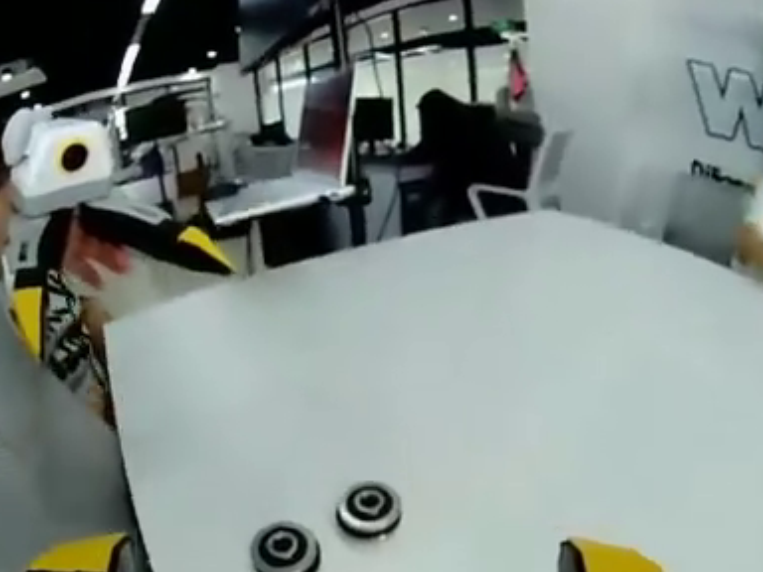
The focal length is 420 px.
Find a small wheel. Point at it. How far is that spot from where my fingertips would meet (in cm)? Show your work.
Where the fingertips would meet: at (361, 528), depth ≈ 12.5 cm
Small wheel: at (368, 513), depth ≈ 25.6 cm
Ahead = object depth − fingertip depth = 25.6 − 12.5 = 13.1 cm
Right of the fingertips ≈ 0.9 cm
Down from the fingertips ≈ 5.3 cm
Distance = √(ahead² + right² + down²) = √(13.1² + 0.9² + 5.3²) = 14.2 cm
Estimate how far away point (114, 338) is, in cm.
53.6
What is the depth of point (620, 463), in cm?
29.0
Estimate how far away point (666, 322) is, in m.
0.491
